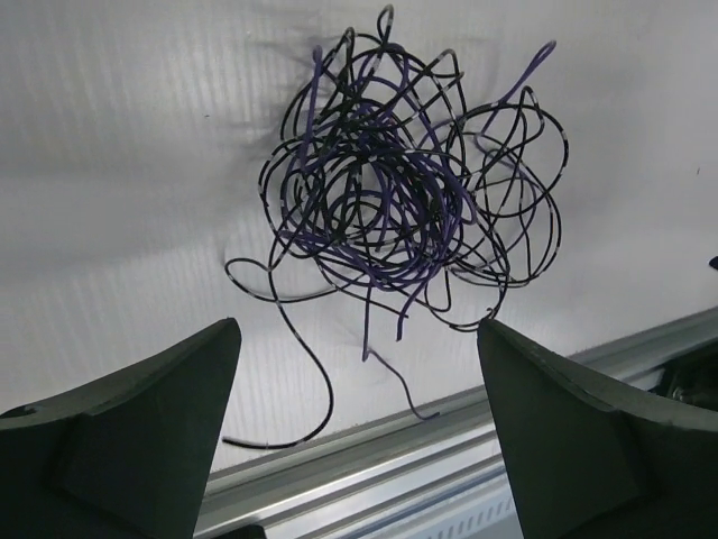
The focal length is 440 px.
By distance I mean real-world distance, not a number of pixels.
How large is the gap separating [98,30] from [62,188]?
5.5 centimetres

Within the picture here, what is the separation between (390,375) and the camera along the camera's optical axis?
266 millimetres

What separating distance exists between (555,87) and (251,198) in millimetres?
175

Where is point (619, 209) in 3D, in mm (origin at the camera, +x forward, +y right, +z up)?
(304, 180, 47)

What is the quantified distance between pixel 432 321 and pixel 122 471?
205mm

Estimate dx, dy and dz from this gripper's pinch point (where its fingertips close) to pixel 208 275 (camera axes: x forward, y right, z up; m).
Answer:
(0.044, -0.066, 0.018)

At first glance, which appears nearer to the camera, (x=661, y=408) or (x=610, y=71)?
(x=661, y=408)

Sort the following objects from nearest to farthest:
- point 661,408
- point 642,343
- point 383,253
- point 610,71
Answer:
point 661,408 → point 383,253 → point 610,71 → point 642,343

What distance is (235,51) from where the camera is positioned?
164mm

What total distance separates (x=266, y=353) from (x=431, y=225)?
106 millimetres

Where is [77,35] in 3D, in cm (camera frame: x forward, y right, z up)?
(14.3, -9.3, 7.9)

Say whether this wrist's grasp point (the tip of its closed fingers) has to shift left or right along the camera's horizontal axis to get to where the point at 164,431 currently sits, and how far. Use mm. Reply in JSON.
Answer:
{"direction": "left", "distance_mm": 40}

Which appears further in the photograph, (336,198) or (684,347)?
(684,347)

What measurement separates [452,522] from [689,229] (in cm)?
31.0

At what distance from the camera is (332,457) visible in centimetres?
27.3

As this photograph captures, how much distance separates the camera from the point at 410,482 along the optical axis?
317mm

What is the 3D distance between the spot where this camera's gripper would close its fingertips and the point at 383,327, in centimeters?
10.1

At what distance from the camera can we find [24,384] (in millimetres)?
177

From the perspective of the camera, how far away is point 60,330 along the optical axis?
0.574 feet

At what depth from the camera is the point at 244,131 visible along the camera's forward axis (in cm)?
17.7

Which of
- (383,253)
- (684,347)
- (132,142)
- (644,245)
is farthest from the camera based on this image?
(684,347)

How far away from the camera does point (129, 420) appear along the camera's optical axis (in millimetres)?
79

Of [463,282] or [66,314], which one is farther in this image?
[463,282]

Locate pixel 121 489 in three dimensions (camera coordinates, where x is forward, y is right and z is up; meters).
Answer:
(0.077, -0.043, -0.038)

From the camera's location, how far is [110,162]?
0.160m

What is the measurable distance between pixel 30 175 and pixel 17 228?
0.79 inches

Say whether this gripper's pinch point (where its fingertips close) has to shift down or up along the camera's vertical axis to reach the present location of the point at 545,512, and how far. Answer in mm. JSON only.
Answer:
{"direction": "down", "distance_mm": 34}
